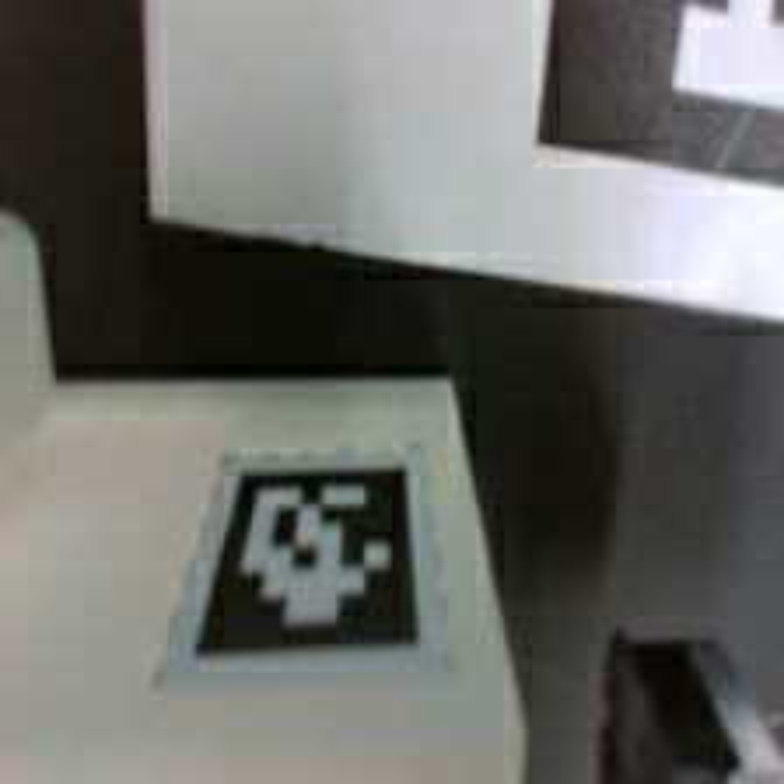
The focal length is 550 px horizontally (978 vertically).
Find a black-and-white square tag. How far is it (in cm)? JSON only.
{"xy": [309, 561], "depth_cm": 5.7}
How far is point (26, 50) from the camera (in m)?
0.074
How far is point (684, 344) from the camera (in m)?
0.086
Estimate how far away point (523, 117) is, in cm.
7.8
